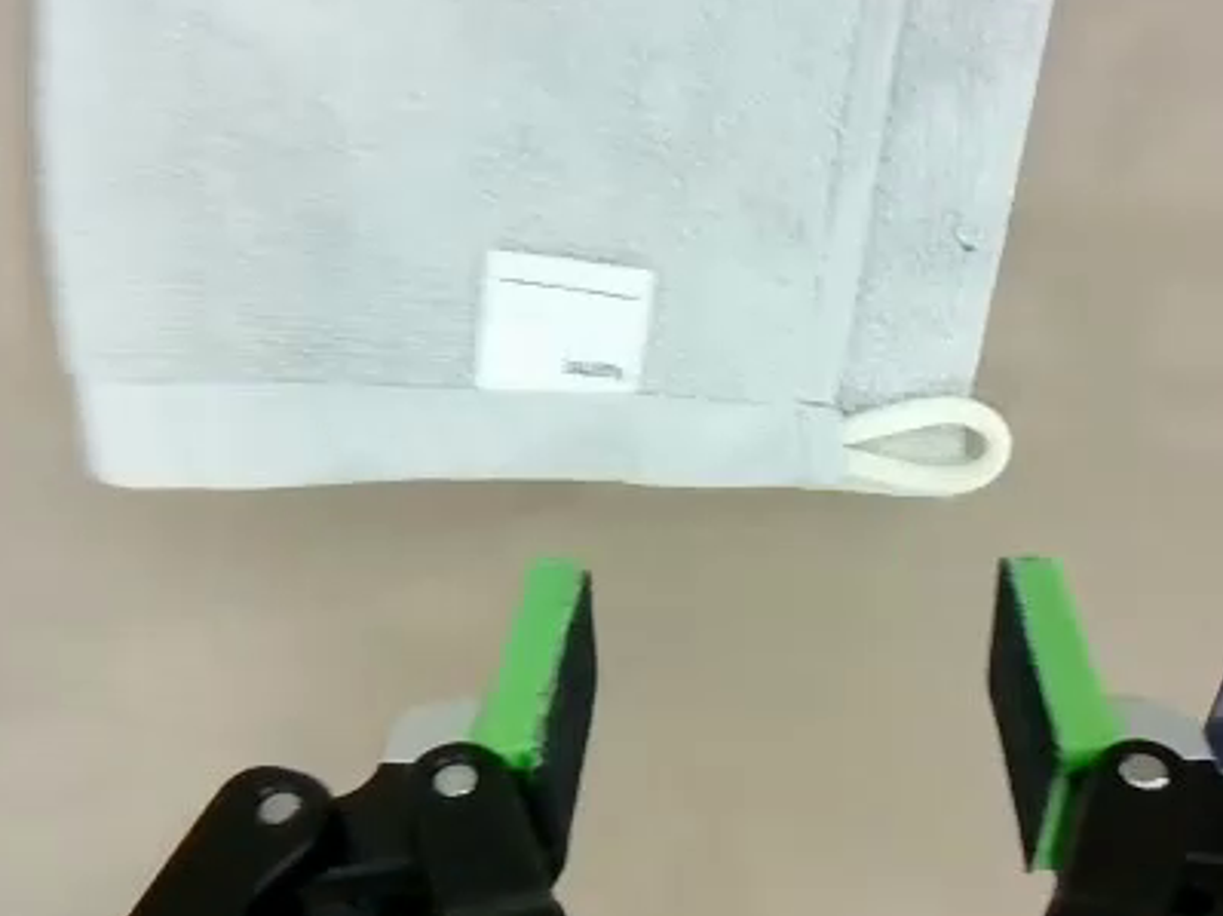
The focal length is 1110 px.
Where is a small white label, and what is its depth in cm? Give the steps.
Location: (565, 323)
Edge pixels: (483, 319), (644, 335)
Span in pixels = √((644 − 483)² + (335 − 319)²) = 162 px
True span ≈ 3.2 cm
Distance = focal length × true span / span in pixels = 1110 × 3.2 / 162 = 21.9 cm
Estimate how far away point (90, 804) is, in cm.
24.0
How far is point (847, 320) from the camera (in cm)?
22.6
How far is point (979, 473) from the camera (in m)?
0.24
